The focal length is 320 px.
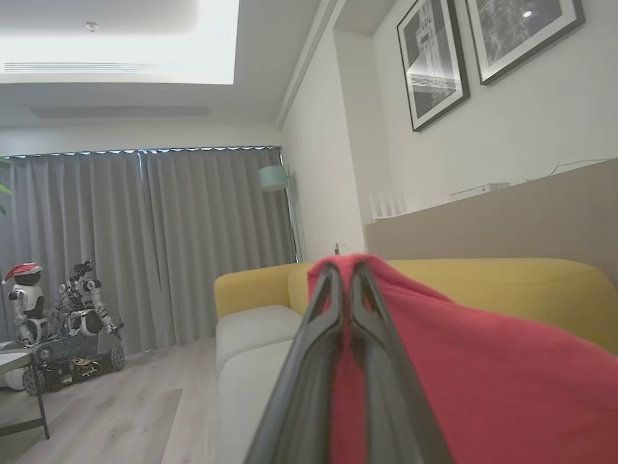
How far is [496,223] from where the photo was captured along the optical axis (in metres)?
0.99

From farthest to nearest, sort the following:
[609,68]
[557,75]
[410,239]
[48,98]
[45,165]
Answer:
[45,165] → [48,98] → [410,239] → [557,75] → [609,68]

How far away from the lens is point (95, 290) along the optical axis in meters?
2.96

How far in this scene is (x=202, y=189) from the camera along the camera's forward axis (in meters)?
3.75

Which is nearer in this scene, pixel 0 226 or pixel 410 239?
pixel 410 239

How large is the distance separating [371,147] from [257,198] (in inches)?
83.00

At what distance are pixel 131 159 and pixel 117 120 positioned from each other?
444mm

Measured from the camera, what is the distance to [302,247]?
3.56m

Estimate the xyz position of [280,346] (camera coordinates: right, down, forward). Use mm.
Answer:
(-131, 533, 1460)

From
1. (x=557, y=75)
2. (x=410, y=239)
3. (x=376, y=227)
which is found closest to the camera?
(x=557, y=75)

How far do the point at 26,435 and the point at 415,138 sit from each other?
2740 mm

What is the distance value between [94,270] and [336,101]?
2905 millimetres

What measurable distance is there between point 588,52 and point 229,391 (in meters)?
1.60

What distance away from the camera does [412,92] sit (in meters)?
1.73

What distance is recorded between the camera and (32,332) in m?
2.86

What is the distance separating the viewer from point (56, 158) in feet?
11.24

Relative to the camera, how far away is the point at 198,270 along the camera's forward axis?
3629 millimetres

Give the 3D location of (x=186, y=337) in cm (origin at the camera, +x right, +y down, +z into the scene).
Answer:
(-132.3, 114.7, 349.7)

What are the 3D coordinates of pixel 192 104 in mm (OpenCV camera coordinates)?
(-1211, -1338, 3480)

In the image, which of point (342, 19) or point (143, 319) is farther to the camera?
point (143, 319)

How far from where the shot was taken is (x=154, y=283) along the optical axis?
350.1 centimetres

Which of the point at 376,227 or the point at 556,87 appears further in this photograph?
the point at 376,227

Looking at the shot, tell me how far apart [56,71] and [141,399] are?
8.937 feet
